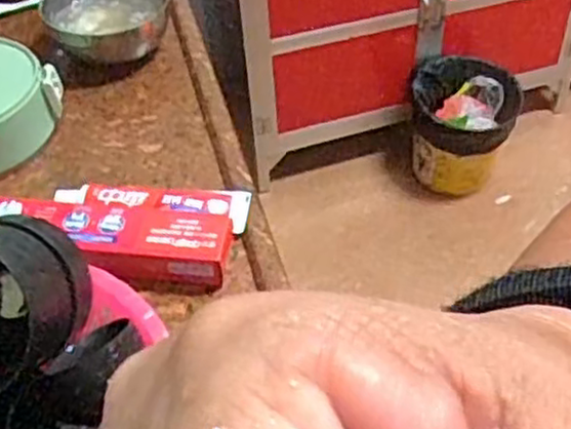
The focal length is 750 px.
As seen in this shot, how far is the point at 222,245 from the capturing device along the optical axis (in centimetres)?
56.6

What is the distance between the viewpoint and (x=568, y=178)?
1.59 metres

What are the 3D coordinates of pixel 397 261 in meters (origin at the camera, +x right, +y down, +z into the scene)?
(0.226, 0.094, 1.519)

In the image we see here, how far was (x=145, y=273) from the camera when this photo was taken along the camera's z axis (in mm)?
574

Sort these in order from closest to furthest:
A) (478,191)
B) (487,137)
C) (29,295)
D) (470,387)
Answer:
(470,387) → (29,295) → (487,137) → (478,191)

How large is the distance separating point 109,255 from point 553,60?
1346 millimetres

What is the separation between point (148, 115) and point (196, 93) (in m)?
0.05

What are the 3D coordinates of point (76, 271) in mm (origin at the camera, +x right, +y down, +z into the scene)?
(-129, 35, 476)

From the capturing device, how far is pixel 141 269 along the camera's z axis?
1.883ft

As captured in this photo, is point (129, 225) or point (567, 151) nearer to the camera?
point (129, 225)

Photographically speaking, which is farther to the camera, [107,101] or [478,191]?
[478,191]

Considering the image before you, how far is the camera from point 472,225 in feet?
5.08

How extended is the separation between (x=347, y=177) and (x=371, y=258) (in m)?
0.21

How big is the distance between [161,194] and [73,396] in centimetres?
21.9

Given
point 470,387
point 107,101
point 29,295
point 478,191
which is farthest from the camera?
point 478,191

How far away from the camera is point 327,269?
4.967ft

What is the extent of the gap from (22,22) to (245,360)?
827 millimetres

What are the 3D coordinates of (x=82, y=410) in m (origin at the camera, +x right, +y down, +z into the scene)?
(-0.113, 0.109, 0.432)

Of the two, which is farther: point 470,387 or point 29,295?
point 29,295

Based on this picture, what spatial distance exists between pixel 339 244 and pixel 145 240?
1000 mm

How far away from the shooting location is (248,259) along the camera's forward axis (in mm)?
585

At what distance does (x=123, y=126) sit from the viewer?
711mm

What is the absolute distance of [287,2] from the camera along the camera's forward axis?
4.491 feet
